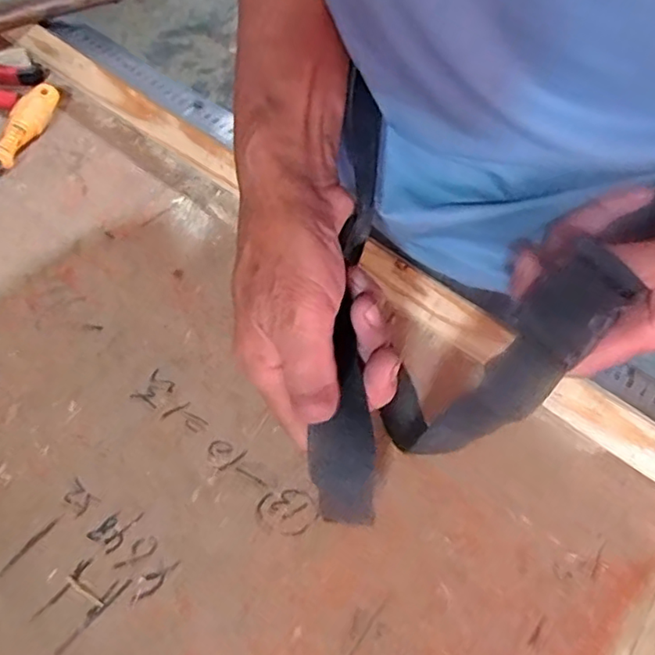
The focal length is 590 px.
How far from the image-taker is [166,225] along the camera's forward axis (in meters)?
0.521

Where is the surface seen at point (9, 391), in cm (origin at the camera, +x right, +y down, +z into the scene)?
(-23.1, 4.6, 42.6)

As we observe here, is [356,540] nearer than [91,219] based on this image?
Yes

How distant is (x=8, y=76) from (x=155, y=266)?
0.303 m

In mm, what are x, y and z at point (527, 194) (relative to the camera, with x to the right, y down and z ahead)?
(103, -70, 304)

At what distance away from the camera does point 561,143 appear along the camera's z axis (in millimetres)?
253

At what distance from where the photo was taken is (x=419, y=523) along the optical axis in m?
0.404

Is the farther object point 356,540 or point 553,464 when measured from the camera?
point 553,464

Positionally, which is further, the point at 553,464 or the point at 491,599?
the point at 553,464

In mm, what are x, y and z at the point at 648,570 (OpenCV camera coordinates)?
(212, 160, 406)

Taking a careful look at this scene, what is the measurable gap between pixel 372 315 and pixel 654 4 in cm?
16.3

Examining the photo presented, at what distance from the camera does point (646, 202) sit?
293mm

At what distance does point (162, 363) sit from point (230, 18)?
84.78 inches

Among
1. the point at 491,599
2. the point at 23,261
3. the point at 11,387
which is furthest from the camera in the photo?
the point at 23,261

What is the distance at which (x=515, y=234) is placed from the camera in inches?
12.97

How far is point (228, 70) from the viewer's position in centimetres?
196.7

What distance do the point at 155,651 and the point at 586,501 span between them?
300 millimetres

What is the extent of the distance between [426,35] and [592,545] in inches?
13.63

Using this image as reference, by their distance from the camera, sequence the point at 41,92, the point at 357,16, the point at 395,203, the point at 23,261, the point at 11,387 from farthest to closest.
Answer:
the point at 41,92 > the point at 23,261 > the point at 11,387 > the point at 395,203 > the point at 357,16

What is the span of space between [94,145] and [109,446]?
1.020 feet

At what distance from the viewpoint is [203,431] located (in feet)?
1.385

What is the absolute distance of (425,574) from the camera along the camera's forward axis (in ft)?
1.279

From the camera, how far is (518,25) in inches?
8.03
